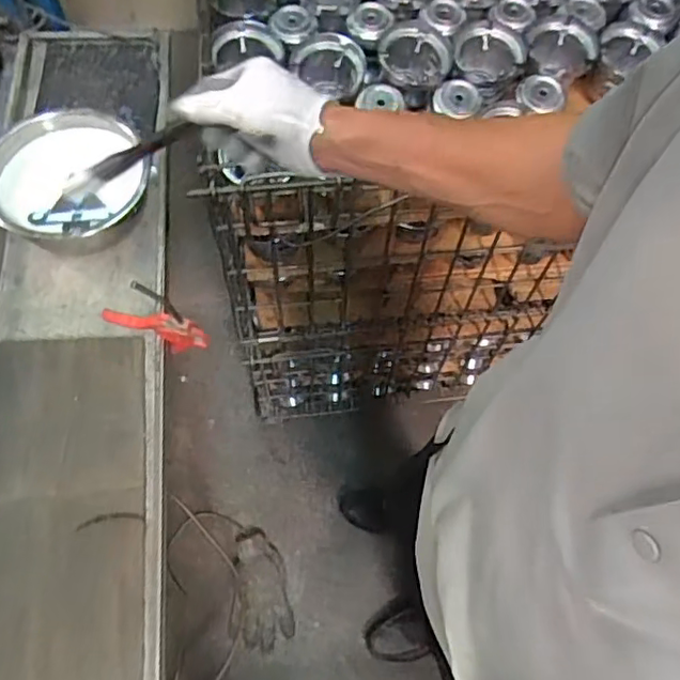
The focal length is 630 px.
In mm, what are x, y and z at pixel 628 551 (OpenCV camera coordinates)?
(108, 79, 234)

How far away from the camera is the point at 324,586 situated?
130.2 centimetres

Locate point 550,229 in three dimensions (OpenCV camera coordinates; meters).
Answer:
(0.158, -0.083, 0.472)

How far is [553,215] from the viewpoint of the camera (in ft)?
1.517

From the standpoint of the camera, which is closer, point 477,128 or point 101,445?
point 477,128

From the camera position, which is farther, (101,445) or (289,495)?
(289,495)

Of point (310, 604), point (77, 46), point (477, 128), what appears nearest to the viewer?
point (477, 128)

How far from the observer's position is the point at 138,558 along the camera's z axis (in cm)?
56.5

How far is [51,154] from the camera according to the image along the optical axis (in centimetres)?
66.7

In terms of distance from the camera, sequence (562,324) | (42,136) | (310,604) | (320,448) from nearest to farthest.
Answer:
(562,324) → (42,136) → (310,604) → (320,448)

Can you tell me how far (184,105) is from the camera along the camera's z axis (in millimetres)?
481

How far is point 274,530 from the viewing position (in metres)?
1.322

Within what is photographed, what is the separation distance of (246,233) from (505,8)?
0.445m

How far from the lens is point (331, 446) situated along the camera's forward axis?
1.427 meters

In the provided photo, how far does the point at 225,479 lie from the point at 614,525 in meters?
1.237

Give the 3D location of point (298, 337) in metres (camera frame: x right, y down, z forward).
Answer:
(-0.067, -0.004, 1.018)

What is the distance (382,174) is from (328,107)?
0.063m

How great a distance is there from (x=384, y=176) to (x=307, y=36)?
15.69 inches

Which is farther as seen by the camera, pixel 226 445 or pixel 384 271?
pixel 226 445

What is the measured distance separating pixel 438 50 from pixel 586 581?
0.724 meters

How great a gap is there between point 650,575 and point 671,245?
0.401 feet

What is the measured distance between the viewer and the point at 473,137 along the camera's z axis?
1.524 ft

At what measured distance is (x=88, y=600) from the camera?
55.1cm
